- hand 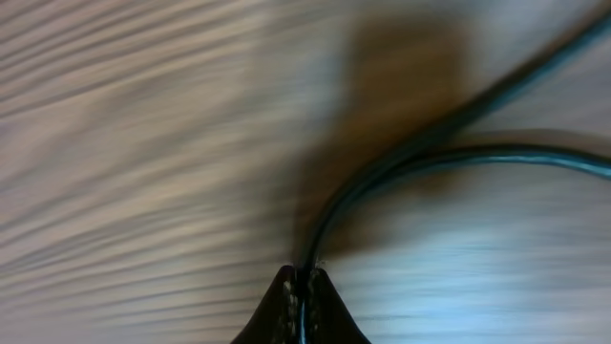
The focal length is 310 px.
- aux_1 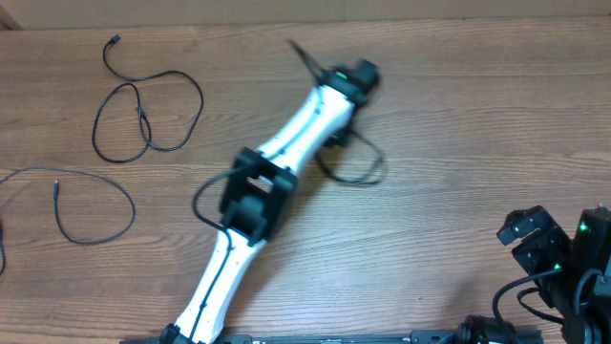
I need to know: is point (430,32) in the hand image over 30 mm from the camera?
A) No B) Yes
B) Yes
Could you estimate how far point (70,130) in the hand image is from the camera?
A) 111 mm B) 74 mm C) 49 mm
A) 111 mm
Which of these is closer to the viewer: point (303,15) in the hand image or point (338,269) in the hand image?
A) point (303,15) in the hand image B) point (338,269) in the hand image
A) point (303,15) in the hand image
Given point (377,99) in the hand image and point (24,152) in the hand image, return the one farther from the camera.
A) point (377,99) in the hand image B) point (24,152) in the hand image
B) point (24,152) in the hand image
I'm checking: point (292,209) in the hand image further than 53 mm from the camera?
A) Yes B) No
A) Yes
